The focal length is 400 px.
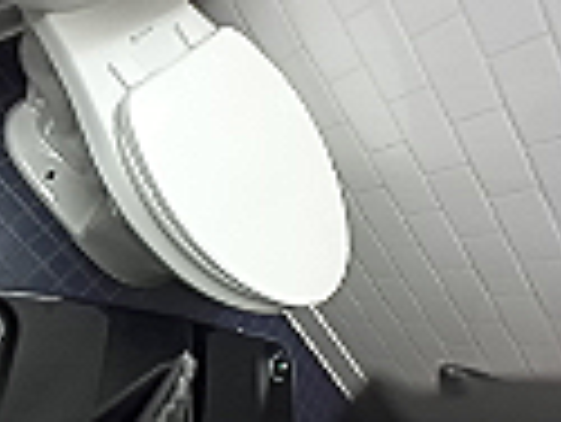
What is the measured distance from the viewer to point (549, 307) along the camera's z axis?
2.656 feet

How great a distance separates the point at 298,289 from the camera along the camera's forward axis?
0.615 meters

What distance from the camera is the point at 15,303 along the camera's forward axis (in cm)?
50.1

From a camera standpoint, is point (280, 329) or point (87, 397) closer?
point (87, 397)

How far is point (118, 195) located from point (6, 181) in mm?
442

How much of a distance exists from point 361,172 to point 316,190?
0.526 feet

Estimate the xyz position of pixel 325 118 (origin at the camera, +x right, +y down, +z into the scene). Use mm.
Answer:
(84, -176, 789)

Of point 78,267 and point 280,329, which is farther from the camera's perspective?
point 280,329

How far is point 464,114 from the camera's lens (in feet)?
2.208

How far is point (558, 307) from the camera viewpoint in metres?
0.802

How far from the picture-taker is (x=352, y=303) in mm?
1075

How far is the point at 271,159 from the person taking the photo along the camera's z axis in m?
0.642

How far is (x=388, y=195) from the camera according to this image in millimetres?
827

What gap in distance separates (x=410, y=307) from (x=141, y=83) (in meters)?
0.785

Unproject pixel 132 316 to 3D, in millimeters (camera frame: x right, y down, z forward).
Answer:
(-257, 184, 670)

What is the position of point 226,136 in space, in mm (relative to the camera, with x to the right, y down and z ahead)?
(-79, -108, 585)

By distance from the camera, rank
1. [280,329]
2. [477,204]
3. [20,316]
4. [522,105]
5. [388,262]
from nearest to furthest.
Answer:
[20,316] → [522,105] → [477,204] → [388,262] → [280,329]

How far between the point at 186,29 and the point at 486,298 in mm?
769

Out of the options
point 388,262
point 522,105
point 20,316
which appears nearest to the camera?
point 20,316

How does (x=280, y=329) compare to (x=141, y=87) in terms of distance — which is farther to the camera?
(x=280, y=329)

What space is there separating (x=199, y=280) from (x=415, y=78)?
1.525 ft

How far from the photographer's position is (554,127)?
63.0 centimetres

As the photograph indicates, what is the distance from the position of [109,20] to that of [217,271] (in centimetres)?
37.2
